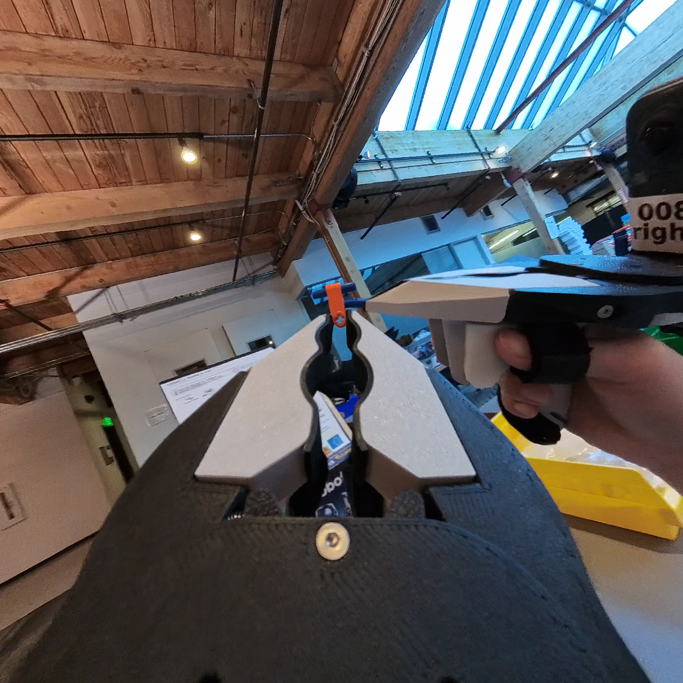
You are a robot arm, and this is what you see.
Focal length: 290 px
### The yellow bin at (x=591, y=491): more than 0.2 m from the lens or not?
Yep

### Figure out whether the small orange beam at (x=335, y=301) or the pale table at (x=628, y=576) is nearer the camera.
The small orange beam

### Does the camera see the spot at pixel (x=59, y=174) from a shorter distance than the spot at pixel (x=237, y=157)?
Yep

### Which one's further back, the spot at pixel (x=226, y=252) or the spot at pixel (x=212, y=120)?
The spot at pixel (x=226, y=252)

